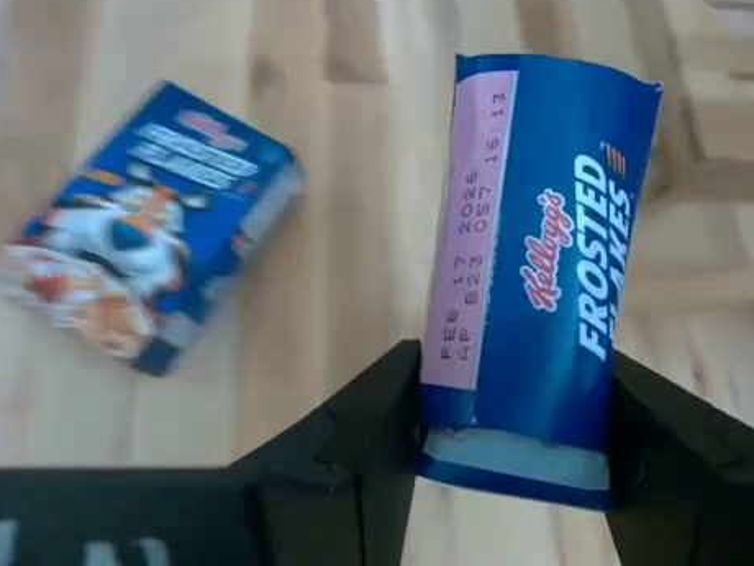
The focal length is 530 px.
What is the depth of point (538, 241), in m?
0.084
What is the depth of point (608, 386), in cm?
8.6
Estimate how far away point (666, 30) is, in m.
0.156
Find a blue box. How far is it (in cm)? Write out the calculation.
Pixel: (122, 261)
Edges: (72, 331), (227, 115)
Span in pixels = sqrt((227 - 72)**2 + (331 - 115)**2) = 266 px
True span ~ 11.7 cm
Distance = focal length * true span / span in pixels = 530 * 11.7 / 266 = 23.3 cm
